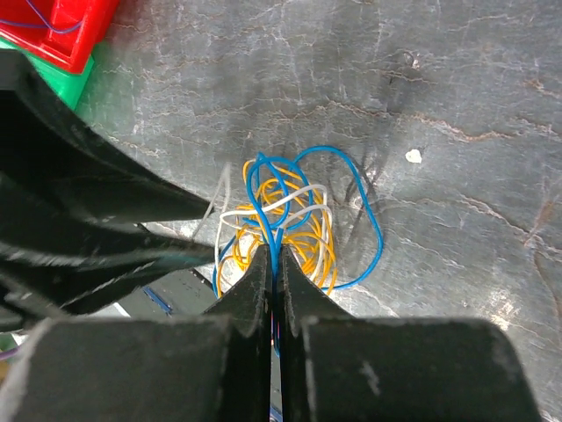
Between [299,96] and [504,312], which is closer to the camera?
[504,312]

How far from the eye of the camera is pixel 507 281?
0.141 metres

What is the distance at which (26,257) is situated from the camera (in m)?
0.112

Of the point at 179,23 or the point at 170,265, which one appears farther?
the point at 179,23

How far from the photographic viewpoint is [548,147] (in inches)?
4.83

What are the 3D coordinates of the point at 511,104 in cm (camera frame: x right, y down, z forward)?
(8.6, -4.0, 12.6)

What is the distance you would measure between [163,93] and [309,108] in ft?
0.413

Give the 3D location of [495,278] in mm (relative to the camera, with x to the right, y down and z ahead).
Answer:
(91, 28, 143)

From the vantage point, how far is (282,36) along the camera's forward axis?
17.8cm

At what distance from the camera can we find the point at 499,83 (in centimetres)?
12.7

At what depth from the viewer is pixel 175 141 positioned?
25.3cm

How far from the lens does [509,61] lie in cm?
12.3

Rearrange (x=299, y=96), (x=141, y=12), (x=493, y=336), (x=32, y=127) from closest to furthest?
(x=493, y=336), (x=32, y=127), (x=299, y=96), (x=141, y=12)

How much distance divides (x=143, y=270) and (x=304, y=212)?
0.290 ft

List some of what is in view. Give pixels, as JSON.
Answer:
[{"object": "cables", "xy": [281, 215]}]

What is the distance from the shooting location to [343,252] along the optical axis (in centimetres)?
18.7

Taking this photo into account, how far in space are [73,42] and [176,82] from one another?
0.081 metres

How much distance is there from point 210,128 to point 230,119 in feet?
0.065
